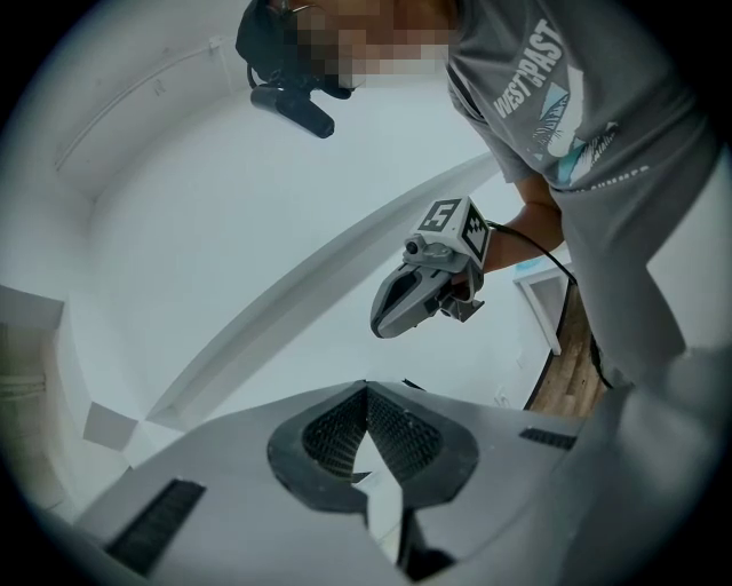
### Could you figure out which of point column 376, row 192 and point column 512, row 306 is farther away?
point column 512, row 306

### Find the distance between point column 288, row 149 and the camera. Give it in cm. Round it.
43 centimetres

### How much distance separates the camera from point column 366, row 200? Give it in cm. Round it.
50 centimetres

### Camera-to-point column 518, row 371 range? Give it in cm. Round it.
75 centimetres

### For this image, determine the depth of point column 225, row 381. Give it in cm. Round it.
51 centimetres

